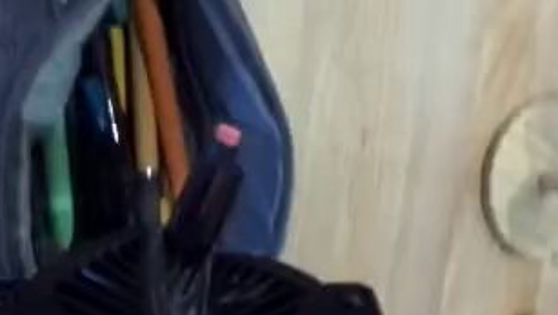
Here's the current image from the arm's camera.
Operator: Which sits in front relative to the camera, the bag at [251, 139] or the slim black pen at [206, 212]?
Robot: the slim black pen
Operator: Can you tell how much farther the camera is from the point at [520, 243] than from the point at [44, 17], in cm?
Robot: 21.9cm
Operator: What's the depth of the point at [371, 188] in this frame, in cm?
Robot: 40.7cm
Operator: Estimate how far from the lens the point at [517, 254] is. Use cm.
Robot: 47.8cm
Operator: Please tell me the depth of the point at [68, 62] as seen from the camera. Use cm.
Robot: 23.7cm
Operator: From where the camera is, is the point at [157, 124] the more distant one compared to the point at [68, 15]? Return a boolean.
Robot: true
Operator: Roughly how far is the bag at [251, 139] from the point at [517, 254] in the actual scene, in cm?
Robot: 27.8cm
